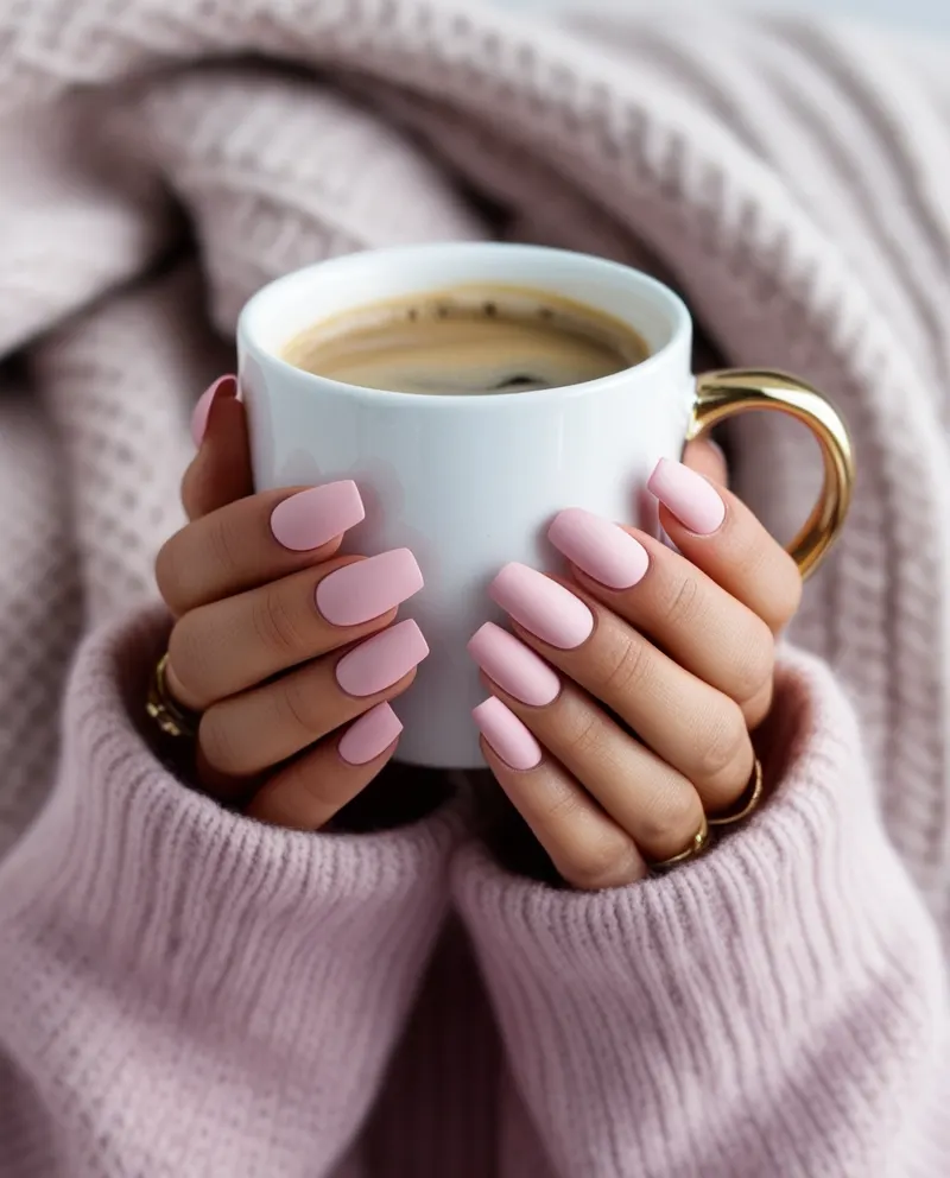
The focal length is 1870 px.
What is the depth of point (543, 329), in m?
0.377
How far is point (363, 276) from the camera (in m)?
0.371
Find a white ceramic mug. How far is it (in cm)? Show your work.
Pixel: (494, 447)
Endpoints: (252, 451), (846, 432)
Apparent size = √((846 − 252)² + (451 − 432)²) = 594 px
True size ≈ 10.4 cm
Depth = focal length × true size / apparent size = 1870 × 10.4 / 594 = 32.7 cm
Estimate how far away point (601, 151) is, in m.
0.442
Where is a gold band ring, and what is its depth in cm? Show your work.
Pixel: (169, 707)
Endpoints: (156, 664), (184, 738)
Apparent size = √((184 − 156)² + (738 − 664)²) = 79 px
True size ≈ 1.6 cm
Depth = focal length × true size / apparent size = 1870 × 1.6 / 79 = 37.9 cm
